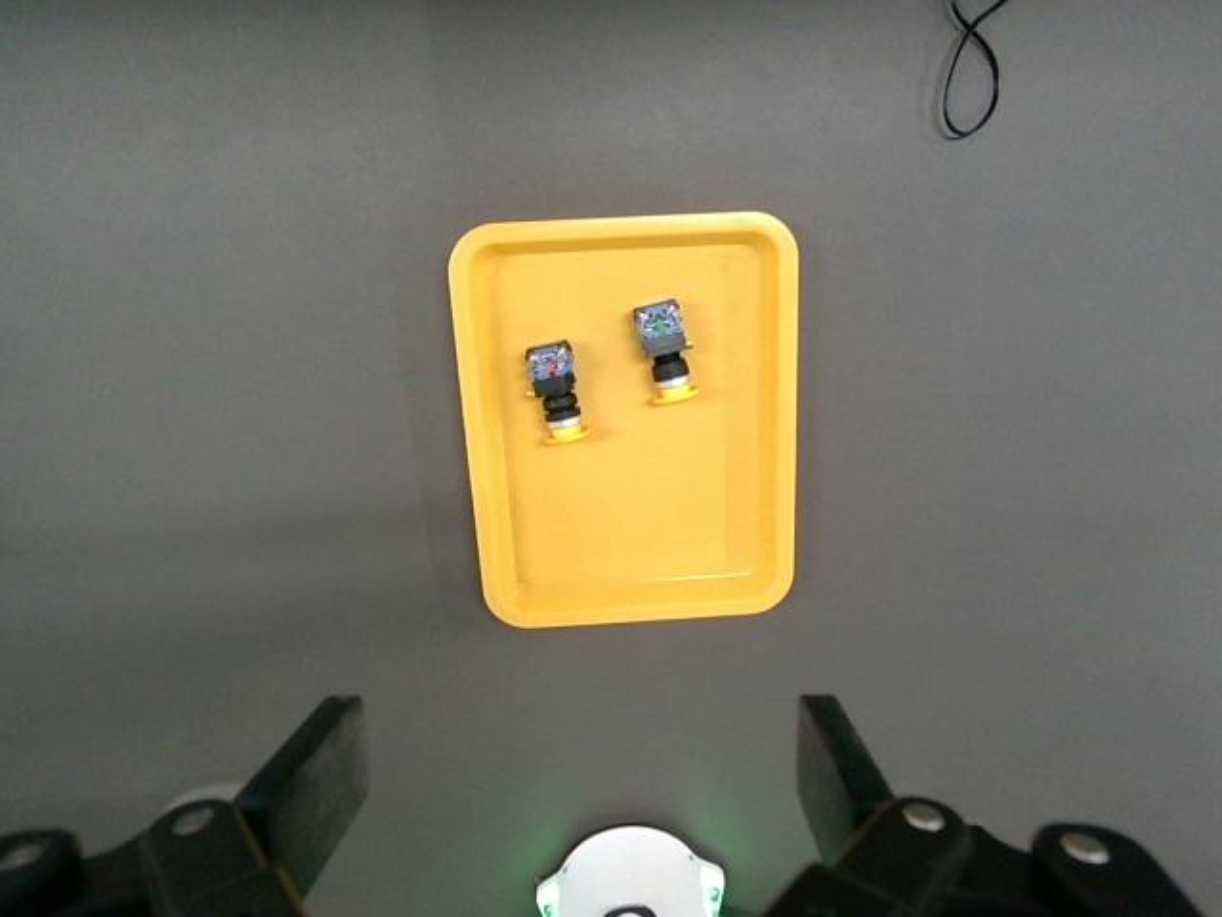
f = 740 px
For a two-finger grasp, how wide is the yellow tray seen at (655,516) in centimetres? Write numbers in words.
Answer: Twenty-six centimetres.
What's the z-distance of the yellow tray seen at (655,516) from the camera in centimetres? Write numbers in words.
Answer: Sixty-five centimetres.
